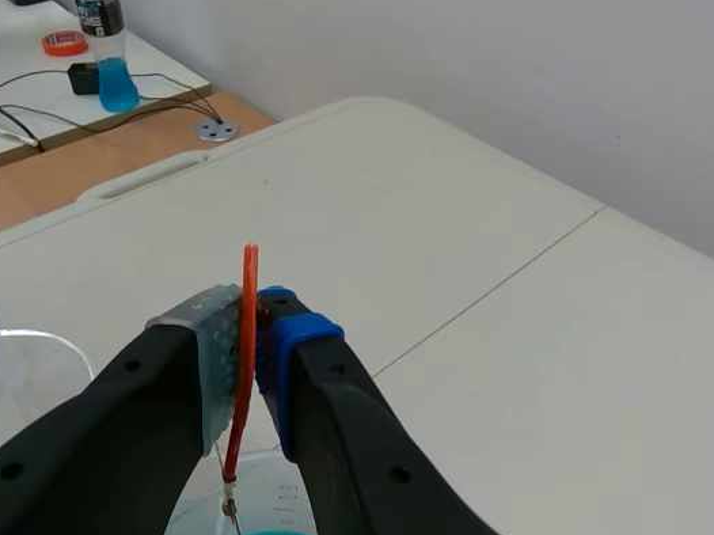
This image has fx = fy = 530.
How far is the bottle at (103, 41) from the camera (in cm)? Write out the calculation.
True span ≈ 5.8 cm
Edge pixels: (90, 44), (125, 37)
Span in pixels = sqrt((125 - 90)^2 + (44 - 37)^2) = 36 px
Distance = focal length * true span / span in pixels = 530 * 5.8 / 36 = 85.4 cm
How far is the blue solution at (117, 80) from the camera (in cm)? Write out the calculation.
True span ≈ 8.8 cm
Edge pixels: (116, 58), (119, 111)
Span in pixels = sqrt((119 - 116)^2 + (111 - 58)^2) = 53 px
Distance = focal length * true span / span in pixels = 530 * 8.8 / 53 = 88.0 cm
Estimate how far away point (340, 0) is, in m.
0.714
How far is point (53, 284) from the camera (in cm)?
36.9
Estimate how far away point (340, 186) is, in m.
0.456
